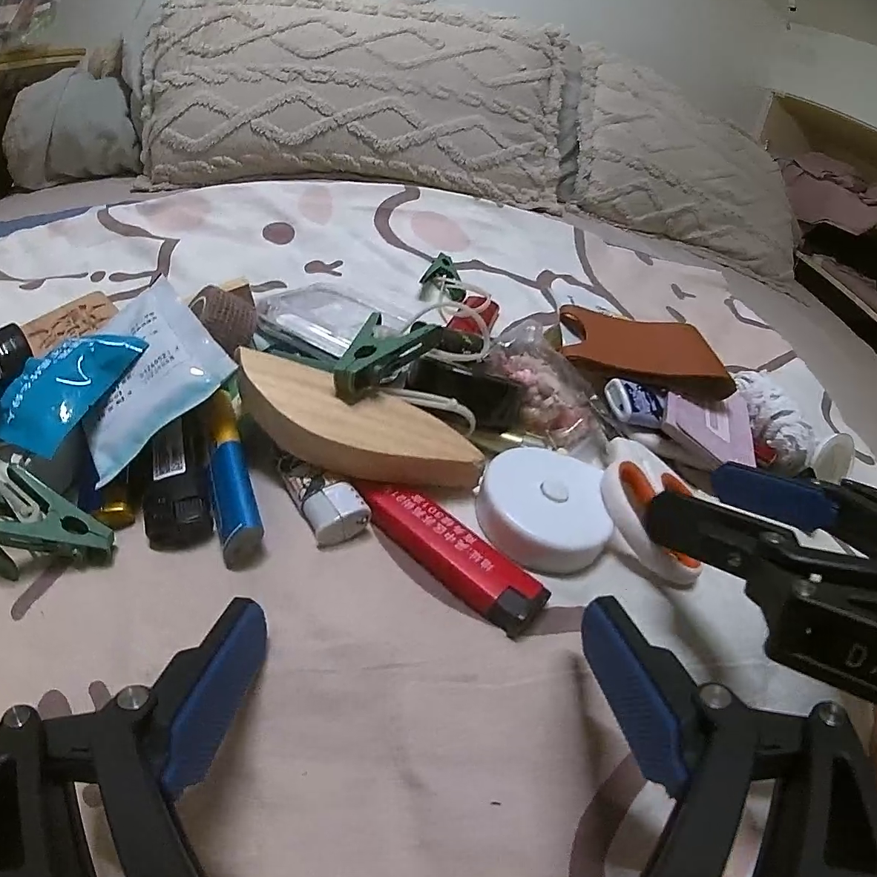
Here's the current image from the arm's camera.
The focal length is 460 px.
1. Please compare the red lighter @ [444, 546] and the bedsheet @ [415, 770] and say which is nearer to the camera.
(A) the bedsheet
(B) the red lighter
(A) the bedsheet
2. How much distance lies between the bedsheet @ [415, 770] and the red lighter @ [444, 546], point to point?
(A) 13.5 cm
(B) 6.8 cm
(B) 6.8 cm
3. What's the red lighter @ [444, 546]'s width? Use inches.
0.7 in
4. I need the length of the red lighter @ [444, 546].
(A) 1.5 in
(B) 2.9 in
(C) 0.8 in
(B) 2.9 in
